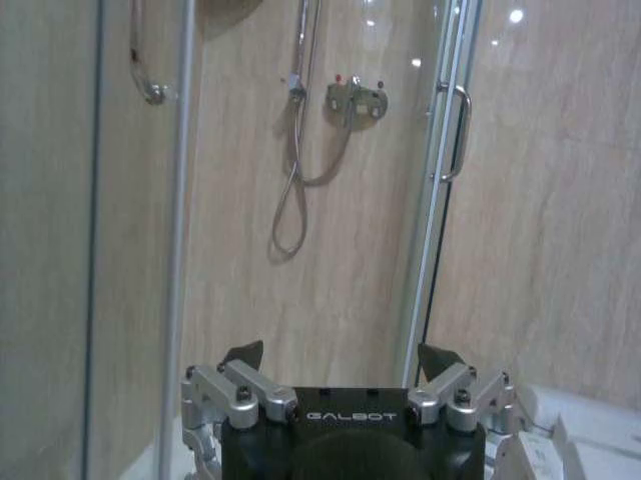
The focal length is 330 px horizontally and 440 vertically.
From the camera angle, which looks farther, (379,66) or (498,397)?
(379,66)

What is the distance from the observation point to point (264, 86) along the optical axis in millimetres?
1184

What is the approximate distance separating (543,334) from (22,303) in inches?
56.27

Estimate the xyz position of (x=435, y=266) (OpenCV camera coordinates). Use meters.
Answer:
(0.262, 0.040, 0.771)

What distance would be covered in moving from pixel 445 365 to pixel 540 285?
1.155 meters

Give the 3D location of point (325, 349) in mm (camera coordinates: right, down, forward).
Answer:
(2, 294, 1212)

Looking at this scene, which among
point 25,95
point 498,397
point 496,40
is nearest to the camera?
point 498,397

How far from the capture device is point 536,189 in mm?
1096

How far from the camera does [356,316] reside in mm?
1188

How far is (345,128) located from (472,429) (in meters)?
1.088

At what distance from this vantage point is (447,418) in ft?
0.455

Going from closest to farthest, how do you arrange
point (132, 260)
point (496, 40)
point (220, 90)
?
point (132, 260) → point (496, 40) → point (220, 90)

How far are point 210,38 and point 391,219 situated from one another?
32.55 inches

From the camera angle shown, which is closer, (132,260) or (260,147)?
(132,260)

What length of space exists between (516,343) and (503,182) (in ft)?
1.384

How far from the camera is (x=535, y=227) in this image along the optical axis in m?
1.102

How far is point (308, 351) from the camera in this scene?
1220 millimetres

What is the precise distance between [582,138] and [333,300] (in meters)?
0.928

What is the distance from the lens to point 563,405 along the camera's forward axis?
0.954 m

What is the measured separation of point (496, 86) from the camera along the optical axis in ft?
3.590

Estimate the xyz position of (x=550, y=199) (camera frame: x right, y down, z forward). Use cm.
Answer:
(76.1, -11.3, 109.2)

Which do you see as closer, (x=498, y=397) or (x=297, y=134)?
(x=498, y=397)

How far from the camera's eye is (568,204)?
3.559 feet
